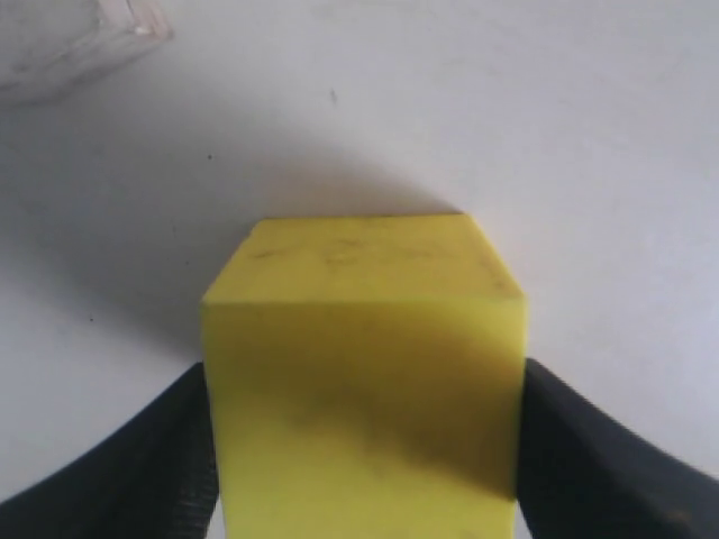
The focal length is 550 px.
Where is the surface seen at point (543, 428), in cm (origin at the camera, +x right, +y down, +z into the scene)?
(3.0, 2.9, 9.1)

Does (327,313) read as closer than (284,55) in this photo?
Yes

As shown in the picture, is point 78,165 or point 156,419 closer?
point 156,419

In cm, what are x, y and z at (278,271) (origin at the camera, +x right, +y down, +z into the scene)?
(-1.6, 0.4, 10.8)

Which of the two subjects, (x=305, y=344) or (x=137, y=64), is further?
(x=137, y=64)

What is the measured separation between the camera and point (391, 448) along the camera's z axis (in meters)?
0.08

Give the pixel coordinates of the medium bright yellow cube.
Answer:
(361, 372)

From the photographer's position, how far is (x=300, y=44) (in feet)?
0.47

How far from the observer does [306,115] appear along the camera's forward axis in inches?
5.90

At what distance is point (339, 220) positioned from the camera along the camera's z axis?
6.06 inches

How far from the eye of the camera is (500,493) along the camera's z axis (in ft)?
0.34

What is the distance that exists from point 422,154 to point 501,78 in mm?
28

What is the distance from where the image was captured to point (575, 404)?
0.09 m

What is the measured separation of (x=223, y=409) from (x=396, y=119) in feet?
0.29

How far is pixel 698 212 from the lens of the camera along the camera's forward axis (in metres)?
0.16

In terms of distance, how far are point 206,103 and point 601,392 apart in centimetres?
14.5

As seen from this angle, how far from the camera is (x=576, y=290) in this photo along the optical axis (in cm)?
16.3
